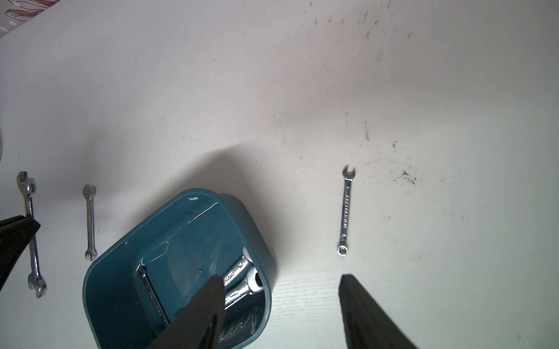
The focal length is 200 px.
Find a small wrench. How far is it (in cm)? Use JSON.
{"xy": [348, 176], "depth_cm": 23.8}
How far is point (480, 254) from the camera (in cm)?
20.6
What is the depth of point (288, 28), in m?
0.263
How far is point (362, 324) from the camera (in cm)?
7.0
